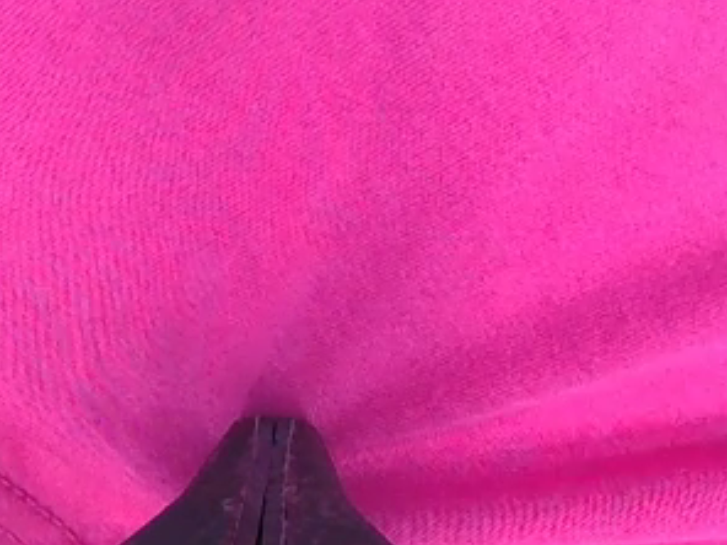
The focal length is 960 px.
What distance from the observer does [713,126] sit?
0.119m

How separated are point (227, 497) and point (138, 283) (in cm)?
3.9

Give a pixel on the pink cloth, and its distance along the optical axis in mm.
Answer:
(504,99), 118 mm

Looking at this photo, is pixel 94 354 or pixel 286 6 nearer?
pixel 286 6

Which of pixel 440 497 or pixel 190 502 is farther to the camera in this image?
pixel 440 497

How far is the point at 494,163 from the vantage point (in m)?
0.121

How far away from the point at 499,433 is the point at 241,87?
62 millimetres

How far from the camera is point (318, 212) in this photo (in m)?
0.126

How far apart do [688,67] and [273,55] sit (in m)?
0.049

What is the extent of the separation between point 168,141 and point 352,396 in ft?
0.146

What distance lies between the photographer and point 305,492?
0.348ft

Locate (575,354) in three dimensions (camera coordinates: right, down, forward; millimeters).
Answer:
(29, 11, 132)

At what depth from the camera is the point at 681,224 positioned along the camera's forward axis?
0.406 ft

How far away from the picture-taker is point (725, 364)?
0.442 feet

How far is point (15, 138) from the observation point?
124mm

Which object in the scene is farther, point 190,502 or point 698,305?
point 698,305

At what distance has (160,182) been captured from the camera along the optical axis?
12.6 cm

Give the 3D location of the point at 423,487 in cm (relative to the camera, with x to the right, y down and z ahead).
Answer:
(0.9, 3.3, 14.6)
